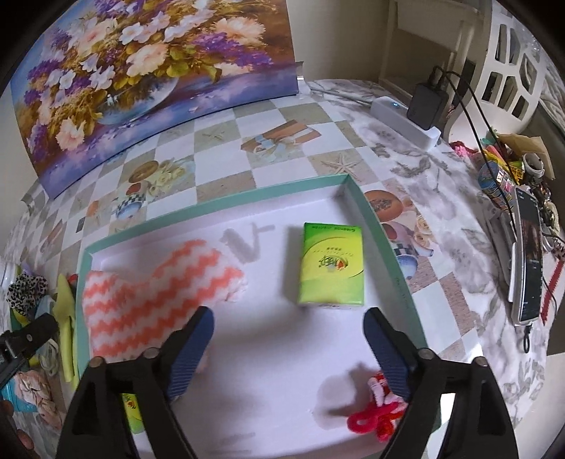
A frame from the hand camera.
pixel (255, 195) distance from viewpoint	0.181 m
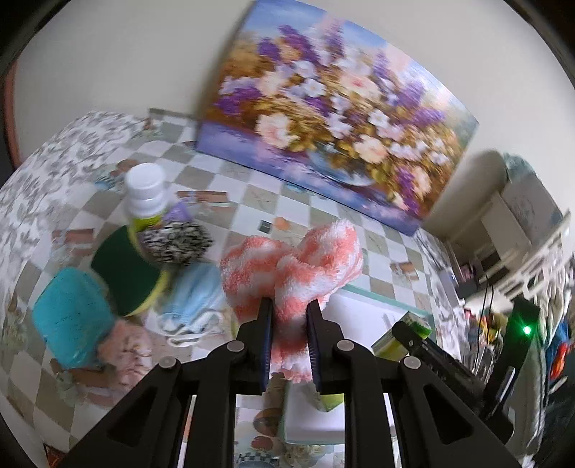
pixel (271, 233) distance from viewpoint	0.364 m
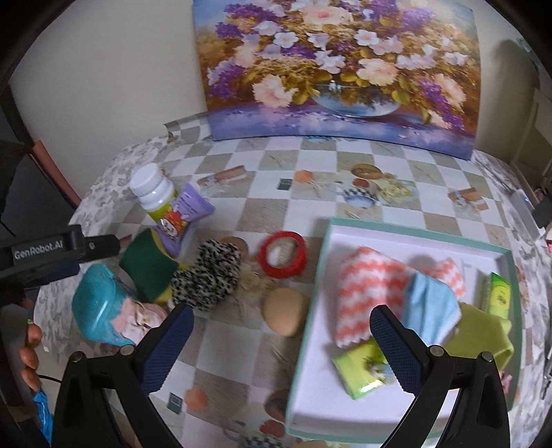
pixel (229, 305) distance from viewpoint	0.230 m
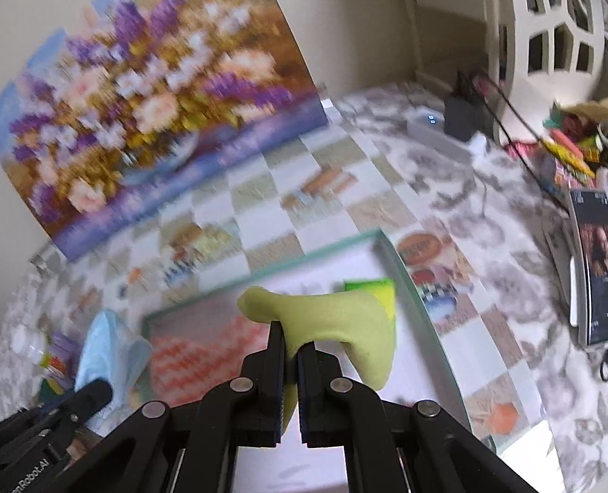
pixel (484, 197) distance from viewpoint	0.289 m
